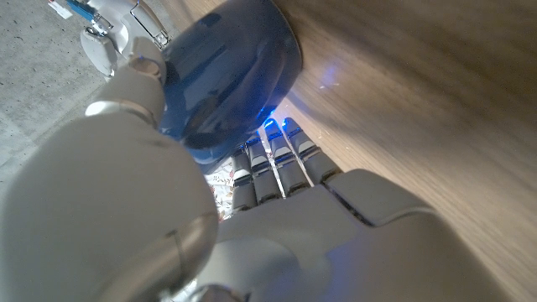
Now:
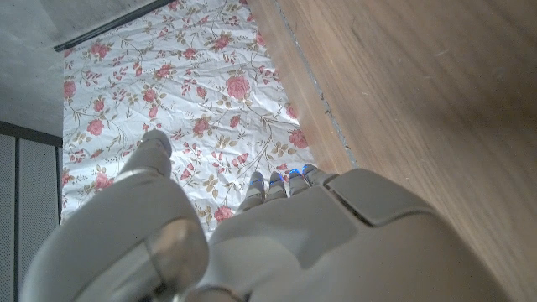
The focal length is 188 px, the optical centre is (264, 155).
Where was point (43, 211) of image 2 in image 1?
out of view
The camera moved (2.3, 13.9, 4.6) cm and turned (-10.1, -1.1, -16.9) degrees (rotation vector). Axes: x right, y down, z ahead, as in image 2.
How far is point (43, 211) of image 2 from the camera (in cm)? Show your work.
Same point in image 1: out of view, so can't triangulate
Depth ~ 111.8 cm
